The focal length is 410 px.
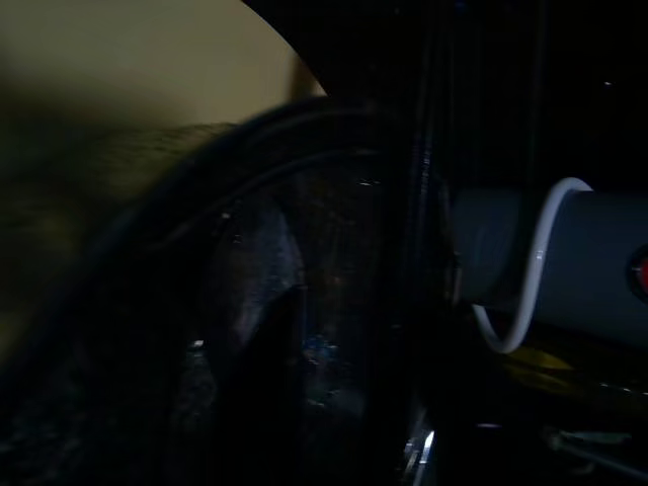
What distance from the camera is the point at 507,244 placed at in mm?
337

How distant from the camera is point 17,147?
104mm

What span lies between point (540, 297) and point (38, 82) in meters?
0.349

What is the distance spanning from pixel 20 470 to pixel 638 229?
357mm

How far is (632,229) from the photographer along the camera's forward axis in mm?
292

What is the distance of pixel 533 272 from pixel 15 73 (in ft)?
1.091

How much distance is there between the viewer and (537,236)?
31.9cm

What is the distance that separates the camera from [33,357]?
5.2 cm

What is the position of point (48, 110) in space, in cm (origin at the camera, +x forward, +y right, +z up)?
(10.8, -7.4, 3.3)

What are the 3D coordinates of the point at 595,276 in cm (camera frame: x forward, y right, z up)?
(30.0, 20.1, -3.1)

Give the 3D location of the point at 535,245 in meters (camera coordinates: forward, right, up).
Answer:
(0.318, 0.165, -0.008)

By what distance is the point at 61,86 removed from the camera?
0.108 metres

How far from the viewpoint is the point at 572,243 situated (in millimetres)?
312

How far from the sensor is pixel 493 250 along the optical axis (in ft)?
1.123

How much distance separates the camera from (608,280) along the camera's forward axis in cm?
29.5
